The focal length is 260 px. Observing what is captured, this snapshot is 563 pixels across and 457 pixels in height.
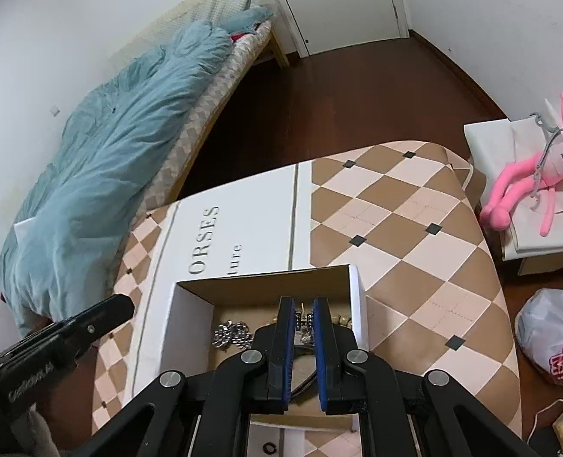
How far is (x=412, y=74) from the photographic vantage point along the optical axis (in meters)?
1.206

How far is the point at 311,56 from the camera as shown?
1851 millimetres

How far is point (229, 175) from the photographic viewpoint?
4.062ft

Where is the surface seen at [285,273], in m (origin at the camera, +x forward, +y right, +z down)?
(0.207, 0.003, 0.036)

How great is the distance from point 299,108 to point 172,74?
32.11 inches

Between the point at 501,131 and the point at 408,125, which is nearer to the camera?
the point at 501,131

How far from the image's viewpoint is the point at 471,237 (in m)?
0.219

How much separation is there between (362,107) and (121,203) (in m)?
1.143

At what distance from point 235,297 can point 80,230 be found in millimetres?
351

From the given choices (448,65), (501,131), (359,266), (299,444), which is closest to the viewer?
(299,444)

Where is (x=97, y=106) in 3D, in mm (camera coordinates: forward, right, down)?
(1369, -1298, -856)

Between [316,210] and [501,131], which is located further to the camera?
[501,131]

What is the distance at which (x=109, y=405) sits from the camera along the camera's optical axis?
0.273 m

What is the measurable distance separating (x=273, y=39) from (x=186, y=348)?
6.909 feet

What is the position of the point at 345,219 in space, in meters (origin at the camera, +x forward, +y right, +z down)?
(0.298, 0.073, -0.011)

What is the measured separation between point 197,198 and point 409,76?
1.427 m

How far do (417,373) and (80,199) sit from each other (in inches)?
22.76

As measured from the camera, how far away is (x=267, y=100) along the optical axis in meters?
1.586

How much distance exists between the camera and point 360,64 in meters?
1.474

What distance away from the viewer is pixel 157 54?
134.5 cm

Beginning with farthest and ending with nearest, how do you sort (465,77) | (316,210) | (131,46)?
(131,46) → (465,77) → (316,210)

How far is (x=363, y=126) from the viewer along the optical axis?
108.1 centimetres

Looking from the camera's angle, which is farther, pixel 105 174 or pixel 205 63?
pixel 205 63
